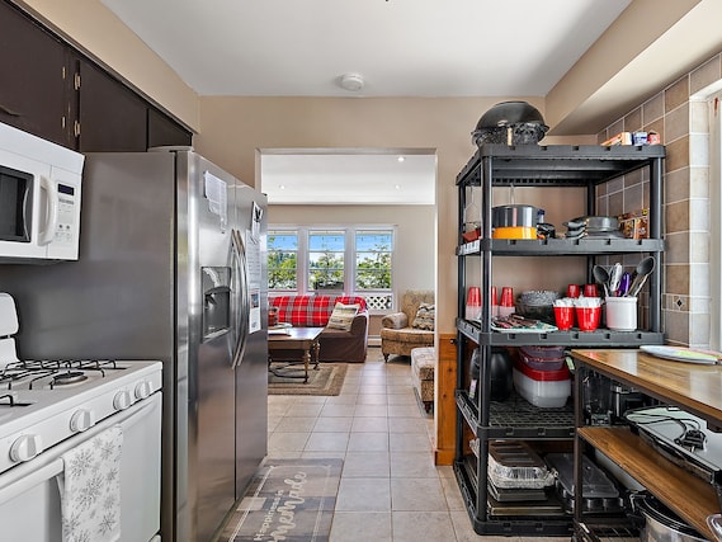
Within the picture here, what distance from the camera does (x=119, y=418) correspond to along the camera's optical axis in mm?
1397

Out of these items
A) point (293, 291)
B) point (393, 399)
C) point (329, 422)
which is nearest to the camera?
point (329, 422)

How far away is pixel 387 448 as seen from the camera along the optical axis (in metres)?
3.07

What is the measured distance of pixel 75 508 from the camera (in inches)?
46.1

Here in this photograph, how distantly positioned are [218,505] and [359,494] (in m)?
0.82

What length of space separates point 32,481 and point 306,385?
12.8ft

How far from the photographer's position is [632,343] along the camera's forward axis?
202 cm

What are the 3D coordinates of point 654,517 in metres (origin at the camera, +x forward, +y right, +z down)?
(1.28, 0.89, 0.74)

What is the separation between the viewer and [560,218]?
9.10 feet

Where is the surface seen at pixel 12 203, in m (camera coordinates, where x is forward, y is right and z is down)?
(1.39, -1.13, -0.22)

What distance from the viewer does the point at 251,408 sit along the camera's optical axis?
2.44m

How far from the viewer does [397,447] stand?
3093 millimetres

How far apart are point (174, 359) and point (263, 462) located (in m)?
1.49

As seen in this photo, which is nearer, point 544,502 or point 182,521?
point 182,521

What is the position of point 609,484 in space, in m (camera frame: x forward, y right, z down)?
(2.04, 1.20, 1.03)

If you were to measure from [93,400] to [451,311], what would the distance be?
2089 millimetres

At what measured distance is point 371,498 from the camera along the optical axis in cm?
239

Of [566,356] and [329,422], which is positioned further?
[329,422]

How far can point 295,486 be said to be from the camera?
99.1 inches

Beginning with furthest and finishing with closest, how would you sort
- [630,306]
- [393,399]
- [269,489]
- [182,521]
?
[393,399] → [269,489] → [630,306] → [182,521]

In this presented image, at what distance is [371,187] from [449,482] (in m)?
4.55

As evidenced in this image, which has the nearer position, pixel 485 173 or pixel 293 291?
pixel 485 173

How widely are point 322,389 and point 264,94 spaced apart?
3.11 meters
